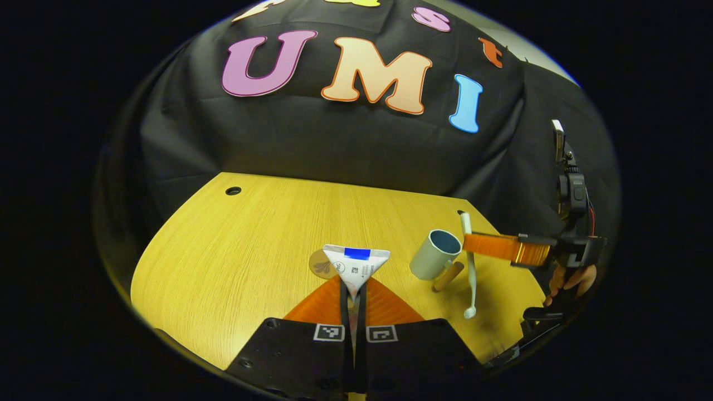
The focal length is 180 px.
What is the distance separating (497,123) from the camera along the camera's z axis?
0.546 meters

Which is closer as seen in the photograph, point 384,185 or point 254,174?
point 254,174

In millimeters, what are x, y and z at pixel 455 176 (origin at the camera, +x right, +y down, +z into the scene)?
(434, -134, 692)

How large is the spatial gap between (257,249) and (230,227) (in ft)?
0.340

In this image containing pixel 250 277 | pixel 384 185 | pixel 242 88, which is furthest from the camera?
pixel 384 185

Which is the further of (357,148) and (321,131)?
(357,148)

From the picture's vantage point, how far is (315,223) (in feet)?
1.388

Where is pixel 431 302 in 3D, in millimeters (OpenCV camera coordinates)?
(139, 208, 261)

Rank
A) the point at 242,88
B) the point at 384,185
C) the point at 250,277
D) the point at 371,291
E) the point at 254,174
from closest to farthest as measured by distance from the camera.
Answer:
the point at 371,291 < the point at 250,277 < the point at 242,88 < the point at 254,174 < the point at 384,185

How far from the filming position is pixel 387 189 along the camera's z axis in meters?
0.683

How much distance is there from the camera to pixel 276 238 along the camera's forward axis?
0.346 metres

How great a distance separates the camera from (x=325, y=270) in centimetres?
29.8

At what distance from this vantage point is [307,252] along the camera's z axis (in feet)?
1.090

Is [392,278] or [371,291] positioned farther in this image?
[392,278]

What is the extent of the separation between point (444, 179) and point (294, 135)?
2.022 ft

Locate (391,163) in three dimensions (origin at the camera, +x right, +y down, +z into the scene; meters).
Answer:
(0.124, -0.163, 0.614)

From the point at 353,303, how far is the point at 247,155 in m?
0.605

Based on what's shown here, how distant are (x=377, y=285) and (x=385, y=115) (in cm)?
55.2

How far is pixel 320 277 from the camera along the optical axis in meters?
0.284

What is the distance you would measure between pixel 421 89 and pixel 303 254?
0.646m

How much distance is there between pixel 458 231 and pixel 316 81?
68.9cm

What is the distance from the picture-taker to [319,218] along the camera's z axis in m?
0.444

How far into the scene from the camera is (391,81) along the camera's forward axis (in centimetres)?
42.7
